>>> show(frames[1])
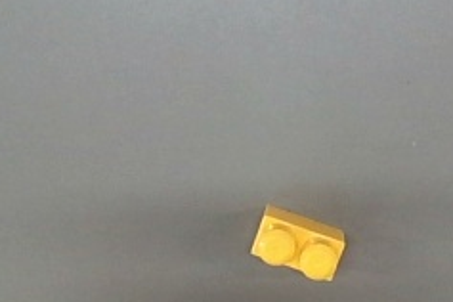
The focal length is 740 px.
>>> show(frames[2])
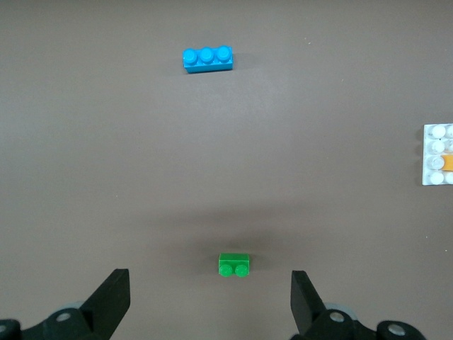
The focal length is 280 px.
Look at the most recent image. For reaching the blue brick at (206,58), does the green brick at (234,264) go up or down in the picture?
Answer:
Up.
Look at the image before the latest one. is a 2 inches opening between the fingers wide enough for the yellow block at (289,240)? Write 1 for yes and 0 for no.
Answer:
1
